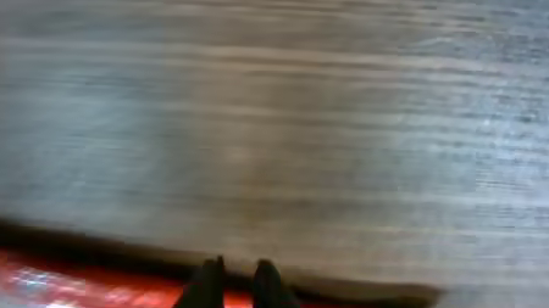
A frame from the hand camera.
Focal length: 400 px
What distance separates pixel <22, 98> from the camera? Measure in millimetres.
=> Approx. 78 millimeters.
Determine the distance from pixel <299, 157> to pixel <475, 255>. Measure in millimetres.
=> Approx. 60 millimeters.
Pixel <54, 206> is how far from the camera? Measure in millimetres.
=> Approx. 99 millimeters.
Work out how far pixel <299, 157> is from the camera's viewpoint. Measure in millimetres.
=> Approx. 90 millimeters.
